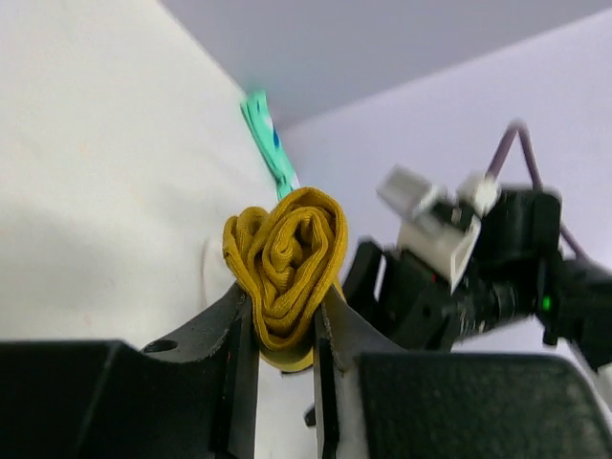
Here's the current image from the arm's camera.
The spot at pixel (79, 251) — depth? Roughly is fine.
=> It's 30 centimeters away.
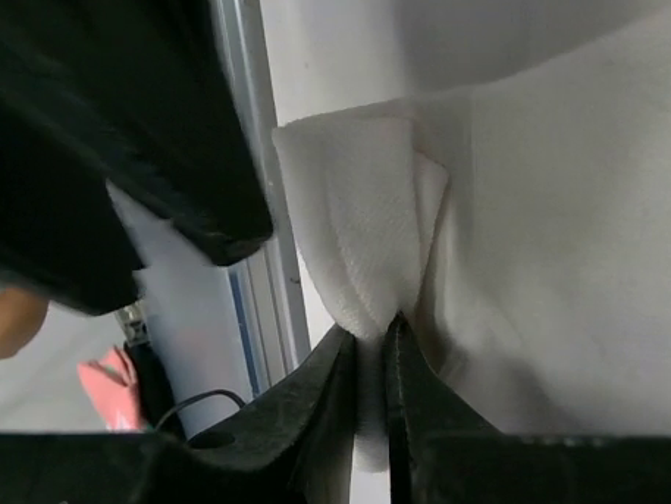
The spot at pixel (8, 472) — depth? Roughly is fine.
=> It's 4 centimeters away.
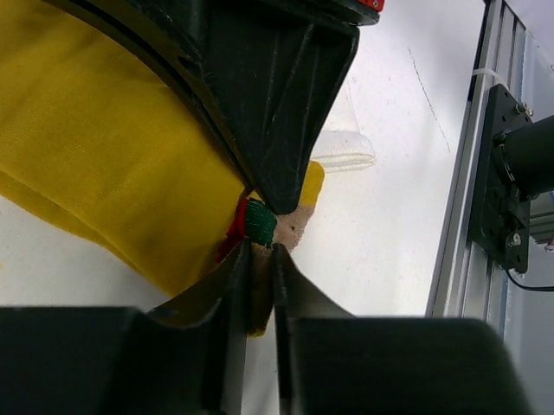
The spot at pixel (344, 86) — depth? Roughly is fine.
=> It's 24 centimeters away.
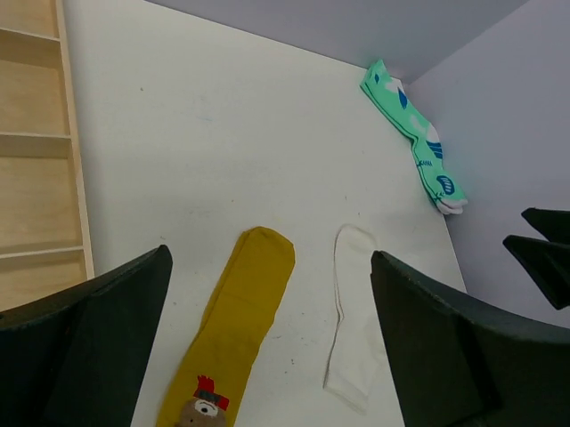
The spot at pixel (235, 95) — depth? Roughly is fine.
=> It's 52 centimeters away.
